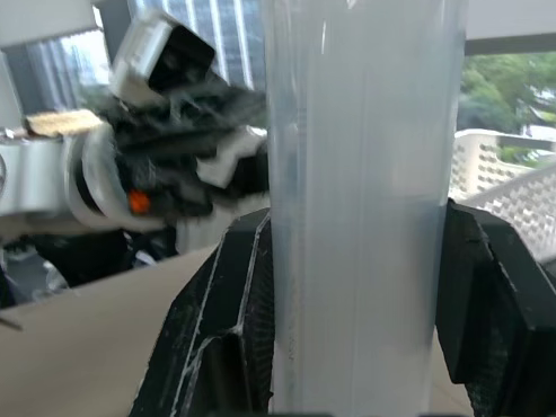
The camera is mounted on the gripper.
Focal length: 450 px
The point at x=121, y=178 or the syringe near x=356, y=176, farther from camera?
the point at x=121, y=178
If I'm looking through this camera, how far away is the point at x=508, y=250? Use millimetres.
66 mm
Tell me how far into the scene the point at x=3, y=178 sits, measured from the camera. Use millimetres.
259 mm
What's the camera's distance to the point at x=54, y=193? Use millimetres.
262 mm
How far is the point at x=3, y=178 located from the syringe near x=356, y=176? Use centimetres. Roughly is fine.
25 cm
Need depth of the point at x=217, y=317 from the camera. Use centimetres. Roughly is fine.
6 cm
